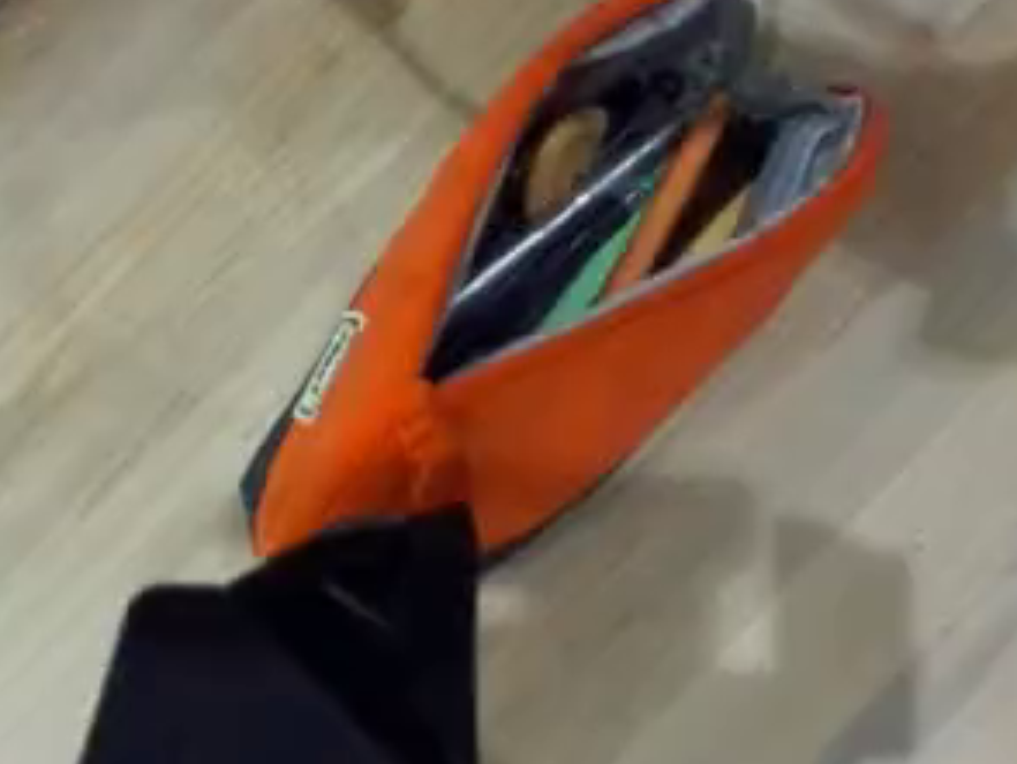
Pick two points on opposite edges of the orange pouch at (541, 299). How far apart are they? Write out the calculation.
True span: about 9.5 cm
Edges: (428, 190), (662, 416)
Span in pixels = sqrt((662 - 428)^2 + (416 - 190)^2) = 325 px
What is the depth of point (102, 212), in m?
0.434
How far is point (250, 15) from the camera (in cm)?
44.1
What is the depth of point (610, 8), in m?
0.363
